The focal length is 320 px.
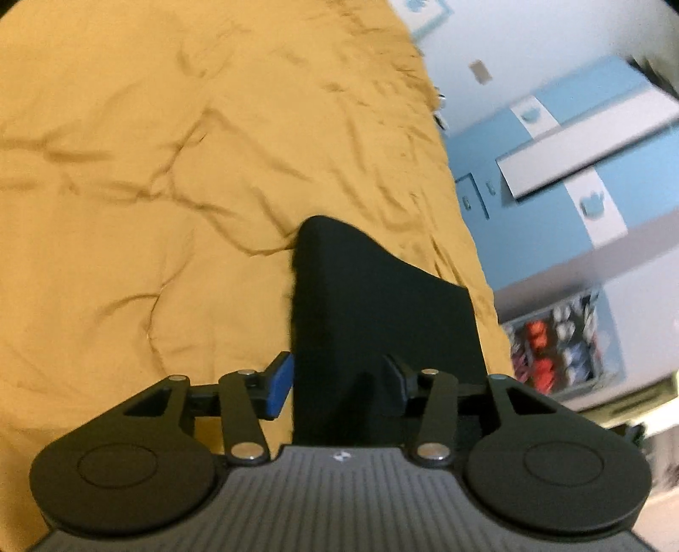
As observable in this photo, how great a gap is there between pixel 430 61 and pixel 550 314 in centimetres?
161.6

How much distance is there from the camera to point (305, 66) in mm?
371

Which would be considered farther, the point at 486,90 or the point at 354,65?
the point at 486,90

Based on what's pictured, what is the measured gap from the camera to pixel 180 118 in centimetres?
18.3

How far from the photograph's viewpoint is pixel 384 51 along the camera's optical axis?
2.986 feet

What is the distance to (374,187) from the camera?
13.95 inches

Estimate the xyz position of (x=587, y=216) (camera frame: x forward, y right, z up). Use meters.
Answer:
(1.169, 1.195, 0.324)

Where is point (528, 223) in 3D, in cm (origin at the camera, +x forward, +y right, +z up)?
(140.7, 95.9, 30.8)

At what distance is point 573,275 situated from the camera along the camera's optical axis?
4.403 feet

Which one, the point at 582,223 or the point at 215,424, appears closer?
the point at 215,424

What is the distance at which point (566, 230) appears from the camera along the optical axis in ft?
4.08

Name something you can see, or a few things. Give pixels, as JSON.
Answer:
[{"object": "black pants", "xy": [374, 306]}]

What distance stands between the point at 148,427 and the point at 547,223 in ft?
5.58

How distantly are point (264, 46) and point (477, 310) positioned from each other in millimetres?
493

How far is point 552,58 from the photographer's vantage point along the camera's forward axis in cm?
132.7

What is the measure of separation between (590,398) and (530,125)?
165.1cm

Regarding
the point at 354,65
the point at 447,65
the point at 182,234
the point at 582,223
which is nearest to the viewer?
the point at 182,234

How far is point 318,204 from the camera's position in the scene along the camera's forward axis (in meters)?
0.26
